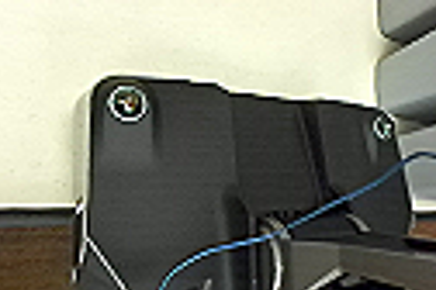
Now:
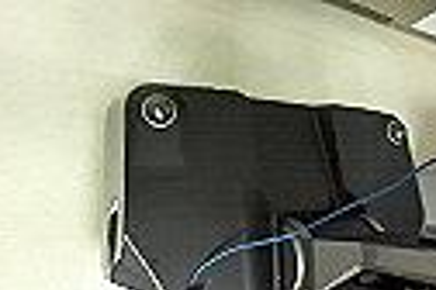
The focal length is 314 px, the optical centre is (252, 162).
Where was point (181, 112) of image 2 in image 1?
[153, 105]
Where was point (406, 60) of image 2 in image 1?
hidden
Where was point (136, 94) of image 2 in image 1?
[103, 87]
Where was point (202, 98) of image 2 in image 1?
[175, 90]
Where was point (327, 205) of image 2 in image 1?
[310, 203]
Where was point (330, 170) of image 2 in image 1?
[314, 167]
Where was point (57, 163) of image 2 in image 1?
[25, 161]
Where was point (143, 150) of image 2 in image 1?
[110, 145]
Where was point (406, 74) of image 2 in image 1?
hidden
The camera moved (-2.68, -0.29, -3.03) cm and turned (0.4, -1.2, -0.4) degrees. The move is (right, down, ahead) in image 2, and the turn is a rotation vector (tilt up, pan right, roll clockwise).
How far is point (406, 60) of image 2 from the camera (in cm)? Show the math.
Match in image 1: hidden, so can't triangulate
Estimated depth ≈ 124.6 cm
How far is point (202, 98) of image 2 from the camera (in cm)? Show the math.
Match in image 1: (175, 90)
Lens distortion: small
With the camera's turn undone = (175, 90) rotated by (-0.4, 1.2, 0.4) degrees = (183, 92)
Shift in x = 183 - 202 = -19 px
Pixels from centre = 183 - 252 = -69 px
Depth = (focal length × move right - pixels from centre × move ahead) / shift = (314 × (-2.68) - (-69) × (-3.03)) / (-19) = (-841.52 - 209.07) / (-19) = -1050.59 / (-19) = 55.3 cm
